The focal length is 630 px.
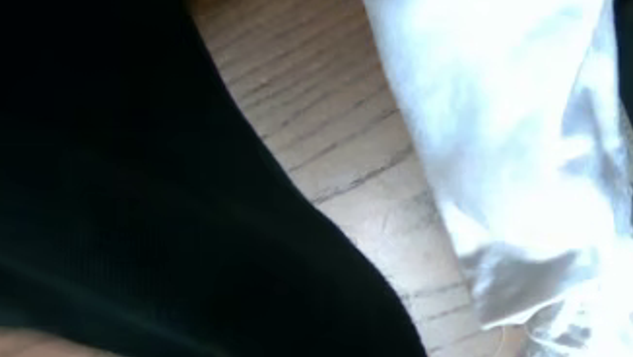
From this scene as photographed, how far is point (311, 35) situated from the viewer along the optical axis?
0.691ft

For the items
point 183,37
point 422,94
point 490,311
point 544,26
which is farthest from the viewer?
point 490,311

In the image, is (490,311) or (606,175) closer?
(606,175)

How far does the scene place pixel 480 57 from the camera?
16.0 centimetres

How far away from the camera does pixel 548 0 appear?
14.9 centimetres

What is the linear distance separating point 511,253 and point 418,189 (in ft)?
0.14

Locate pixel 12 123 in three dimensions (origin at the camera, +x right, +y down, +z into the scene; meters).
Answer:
(-0.089, -0.016, 0.205)

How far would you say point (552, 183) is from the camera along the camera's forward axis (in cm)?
17.6

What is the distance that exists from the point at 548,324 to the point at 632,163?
0.217 ft

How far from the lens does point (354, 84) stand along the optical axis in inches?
8.60

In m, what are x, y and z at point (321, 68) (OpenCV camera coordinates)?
(0.003, -0.037, 0.216)

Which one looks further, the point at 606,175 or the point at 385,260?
the point at 385,260

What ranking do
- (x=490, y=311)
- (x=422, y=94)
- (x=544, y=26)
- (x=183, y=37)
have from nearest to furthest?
1. (x=544, y=26)
2. (x=422, y=94)
3. (x=183, y=37)
4. (x=490, y=311)

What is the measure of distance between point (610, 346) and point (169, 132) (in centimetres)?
17.5

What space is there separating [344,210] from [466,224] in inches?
1.85

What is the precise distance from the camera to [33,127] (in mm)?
205

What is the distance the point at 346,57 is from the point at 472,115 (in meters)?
0.06

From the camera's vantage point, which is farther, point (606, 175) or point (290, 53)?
point (290, 53)

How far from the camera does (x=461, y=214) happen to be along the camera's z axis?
219 mm

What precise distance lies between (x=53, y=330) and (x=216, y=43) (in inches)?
5.12

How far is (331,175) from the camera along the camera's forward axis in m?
0.23

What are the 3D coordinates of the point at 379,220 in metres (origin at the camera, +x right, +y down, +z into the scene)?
(0.025, 0.016, 0.244)

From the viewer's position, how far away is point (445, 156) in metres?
0.19
